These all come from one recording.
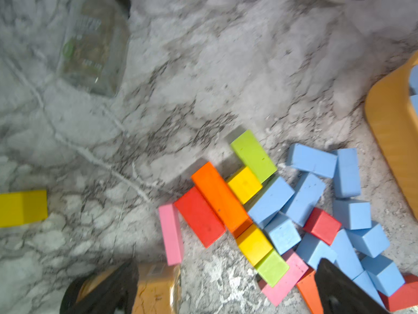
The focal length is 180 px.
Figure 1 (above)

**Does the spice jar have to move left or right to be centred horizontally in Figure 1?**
right

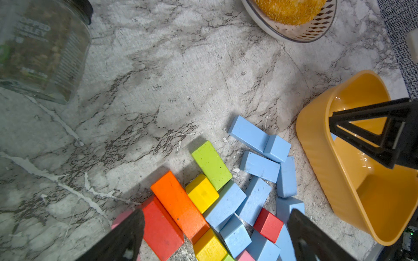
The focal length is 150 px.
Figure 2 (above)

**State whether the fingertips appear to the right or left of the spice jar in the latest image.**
right

